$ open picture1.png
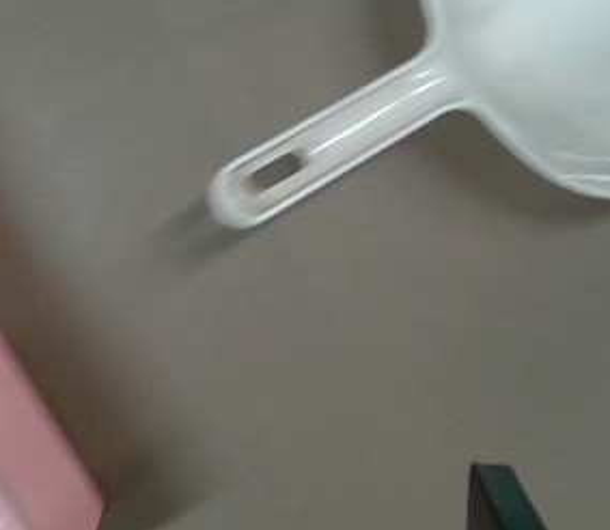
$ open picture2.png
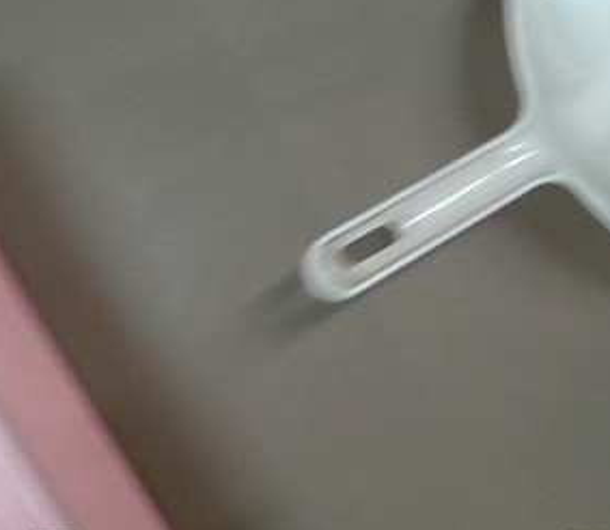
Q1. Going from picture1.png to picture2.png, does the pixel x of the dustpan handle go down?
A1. no

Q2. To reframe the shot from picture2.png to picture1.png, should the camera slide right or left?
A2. right

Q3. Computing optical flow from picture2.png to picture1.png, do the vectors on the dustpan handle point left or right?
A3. left

